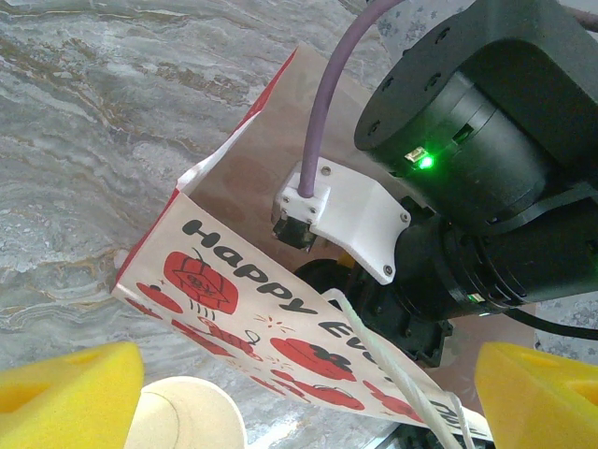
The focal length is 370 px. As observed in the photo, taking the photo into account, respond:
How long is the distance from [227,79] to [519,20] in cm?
45.0

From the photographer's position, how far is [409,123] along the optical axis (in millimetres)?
111

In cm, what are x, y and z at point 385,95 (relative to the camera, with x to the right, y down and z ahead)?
(3.2, -5.0, 14.1)

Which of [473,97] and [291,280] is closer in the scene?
[473,97]

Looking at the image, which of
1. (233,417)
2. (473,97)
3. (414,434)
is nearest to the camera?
(473,97)

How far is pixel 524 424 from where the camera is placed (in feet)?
0.241

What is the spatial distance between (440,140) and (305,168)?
0.225ft

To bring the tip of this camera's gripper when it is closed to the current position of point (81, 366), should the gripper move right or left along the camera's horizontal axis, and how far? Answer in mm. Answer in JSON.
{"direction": "left", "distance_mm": 47}

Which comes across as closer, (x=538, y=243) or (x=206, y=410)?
(x=538, y=243)

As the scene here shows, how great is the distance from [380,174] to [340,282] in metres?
0.077

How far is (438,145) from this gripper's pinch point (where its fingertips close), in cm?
7.5

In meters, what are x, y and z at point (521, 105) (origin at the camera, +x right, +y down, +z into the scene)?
(0.062, -0.034, 0.104)

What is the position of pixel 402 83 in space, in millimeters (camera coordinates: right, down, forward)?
(36, -51, 132)

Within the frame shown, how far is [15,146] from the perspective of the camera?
33.4cm

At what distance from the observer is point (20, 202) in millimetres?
323

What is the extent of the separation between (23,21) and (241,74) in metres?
0.242

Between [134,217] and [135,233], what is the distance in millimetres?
17

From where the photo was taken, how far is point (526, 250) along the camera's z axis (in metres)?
0.148

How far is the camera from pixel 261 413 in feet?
1.246

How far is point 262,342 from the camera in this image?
0.757 feet

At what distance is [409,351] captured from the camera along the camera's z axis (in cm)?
20.0

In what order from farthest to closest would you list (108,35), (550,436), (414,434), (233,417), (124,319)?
(414,434) → (108,35) → (124,319) → (233,417) → (550,436)

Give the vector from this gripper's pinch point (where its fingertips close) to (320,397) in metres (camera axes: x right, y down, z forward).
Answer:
(0.012, 0.096, 0.185)

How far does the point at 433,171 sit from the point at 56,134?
37.7cm

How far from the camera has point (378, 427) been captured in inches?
17.77

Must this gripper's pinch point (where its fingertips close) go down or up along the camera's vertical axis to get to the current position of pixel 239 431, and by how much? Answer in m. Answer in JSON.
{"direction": "down", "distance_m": 0.095}

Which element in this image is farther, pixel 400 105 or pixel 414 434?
pixel 414 434
